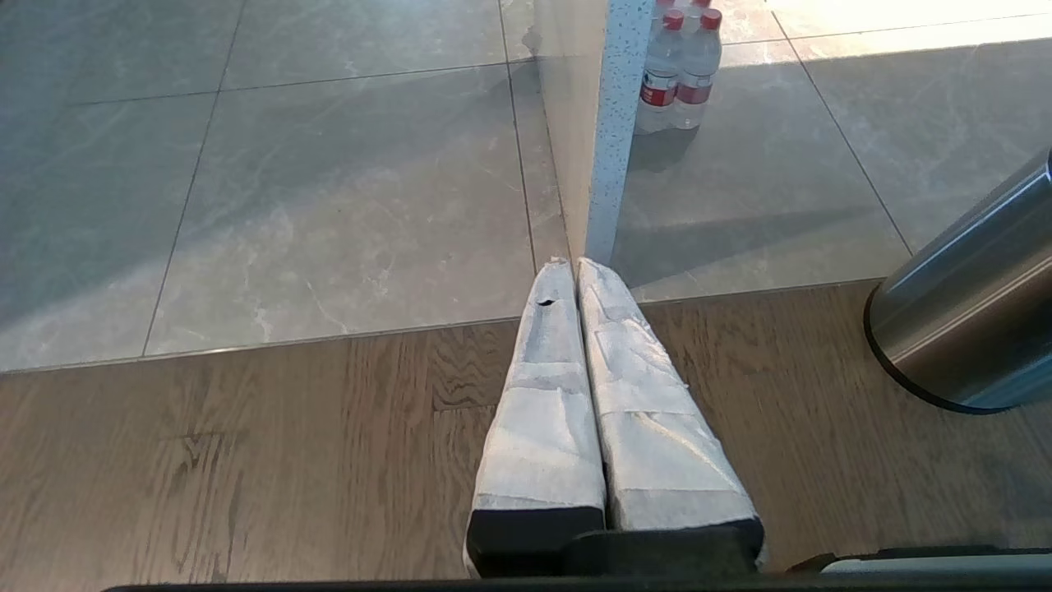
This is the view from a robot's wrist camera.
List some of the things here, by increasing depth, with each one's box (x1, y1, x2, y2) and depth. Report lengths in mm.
white speckled panel: [534, 0, 651, 263]; 525 mm
stainless steel trash can: [864, 150, 1052, 414]; 641 mm
clear plastic water bottle: [672, 8, 722, 129]; 892 mm
clear plastic water bottle: [636, 9, 684, 133]; 947 mm

